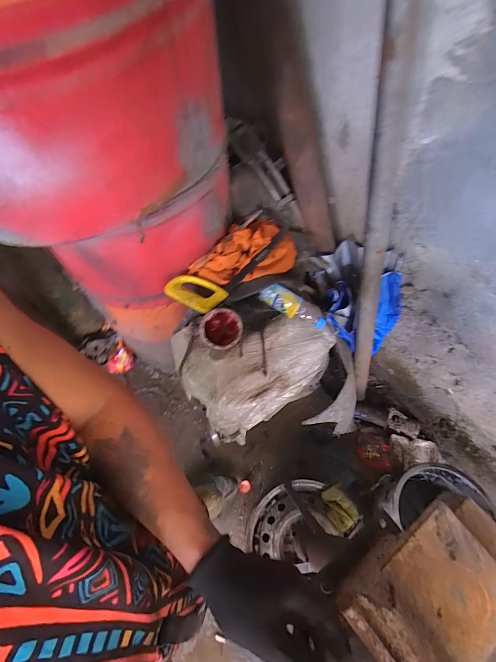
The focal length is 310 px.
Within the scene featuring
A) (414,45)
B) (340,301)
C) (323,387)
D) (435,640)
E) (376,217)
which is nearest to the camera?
(435,640)

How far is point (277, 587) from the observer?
0.942 feet

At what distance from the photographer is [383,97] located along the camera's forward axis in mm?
647

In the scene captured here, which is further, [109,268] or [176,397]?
[176,397]

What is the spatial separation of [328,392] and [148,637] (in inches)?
43.89

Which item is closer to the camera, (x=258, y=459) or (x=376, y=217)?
(x=376, y=217)

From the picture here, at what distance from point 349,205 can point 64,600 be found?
1017 mm

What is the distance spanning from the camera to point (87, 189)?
0.499 meters

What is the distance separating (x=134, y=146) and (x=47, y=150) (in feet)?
0.404

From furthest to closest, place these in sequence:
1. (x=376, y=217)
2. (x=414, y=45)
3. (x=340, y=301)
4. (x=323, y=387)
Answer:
(x=323, y=387)
(x=340, y=301)
(x=376, y=217)
(x=414, y=45)

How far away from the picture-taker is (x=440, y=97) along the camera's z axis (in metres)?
0.613

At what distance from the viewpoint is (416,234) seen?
32.99 inches

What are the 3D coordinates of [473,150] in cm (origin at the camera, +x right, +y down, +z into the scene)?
(45.3, -36.3, 62.4)

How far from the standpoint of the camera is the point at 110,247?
2.324 ft

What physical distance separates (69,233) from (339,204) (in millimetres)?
781

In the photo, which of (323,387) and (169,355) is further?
(323,387)

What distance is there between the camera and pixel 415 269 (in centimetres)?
91.2

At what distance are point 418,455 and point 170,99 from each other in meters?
1.383

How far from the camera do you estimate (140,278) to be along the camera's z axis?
31.97 inches

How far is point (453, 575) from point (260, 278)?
677mm

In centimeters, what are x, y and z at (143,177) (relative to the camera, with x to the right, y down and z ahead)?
(-18.5, -27.2, 55.0)

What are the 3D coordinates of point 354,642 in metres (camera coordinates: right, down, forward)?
(0.115, 0.336, 0.335)

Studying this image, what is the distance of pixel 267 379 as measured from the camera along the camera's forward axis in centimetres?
85.9
